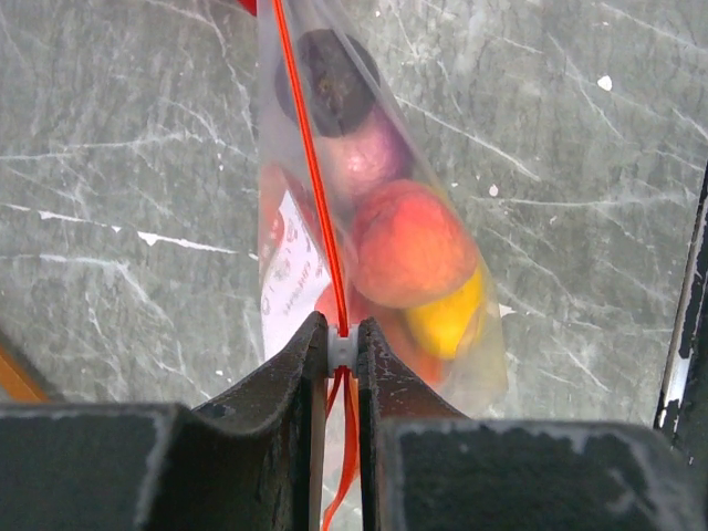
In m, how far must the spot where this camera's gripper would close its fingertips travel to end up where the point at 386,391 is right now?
0.064

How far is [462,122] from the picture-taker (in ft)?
1.173

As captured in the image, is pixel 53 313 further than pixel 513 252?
Yes

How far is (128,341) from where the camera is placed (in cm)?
42.7

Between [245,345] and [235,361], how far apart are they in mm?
16

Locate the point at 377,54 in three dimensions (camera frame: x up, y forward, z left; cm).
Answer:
(16.8, 37.9, -1.9)

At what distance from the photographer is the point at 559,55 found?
1.119 feet

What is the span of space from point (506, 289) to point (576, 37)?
0.620 feet

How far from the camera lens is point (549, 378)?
0.331 meters

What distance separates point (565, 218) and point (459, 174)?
82mm

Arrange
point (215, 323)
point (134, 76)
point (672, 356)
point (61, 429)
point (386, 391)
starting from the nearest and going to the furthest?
point (61, 429)
point (386, 391)
point (672, 356)
point (215, 323)
point (134, 76)

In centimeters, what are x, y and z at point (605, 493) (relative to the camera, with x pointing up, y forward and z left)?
(-1.5, 3.1, -1.7)

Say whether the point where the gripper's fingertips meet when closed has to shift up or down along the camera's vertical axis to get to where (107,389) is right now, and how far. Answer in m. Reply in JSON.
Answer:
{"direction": "down", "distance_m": 0.093}

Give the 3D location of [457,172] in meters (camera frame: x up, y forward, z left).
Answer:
(0.070, 0.357, -0.078)

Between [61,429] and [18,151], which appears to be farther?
[18,151]

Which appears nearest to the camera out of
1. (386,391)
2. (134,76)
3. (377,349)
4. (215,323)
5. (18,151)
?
(386,391)

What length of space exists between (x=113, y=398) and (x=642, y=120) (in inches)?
18.94

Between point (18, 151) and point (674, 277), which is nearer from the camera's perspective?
point (674, 277)

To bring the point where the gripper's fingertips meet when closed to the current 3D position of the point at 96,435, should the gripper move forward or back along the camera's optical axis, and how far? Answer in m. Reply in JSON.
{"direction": "back", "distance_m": 0.115}

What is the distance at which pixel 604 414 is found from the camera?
320 millimetres

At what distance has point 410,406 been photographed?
0.259 ft

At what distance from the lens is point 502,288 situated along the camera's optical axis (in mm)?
343

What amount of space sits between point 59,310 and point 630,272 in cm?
48.4

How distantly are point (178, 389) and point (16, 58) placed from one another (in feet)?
1.227

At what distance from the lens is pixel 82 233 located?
0.448 m

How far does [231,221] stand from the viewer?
1.333ft

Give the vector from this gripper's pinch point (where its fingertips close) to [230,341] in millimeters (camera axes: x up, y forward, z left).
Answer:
(-45, 251, 100)
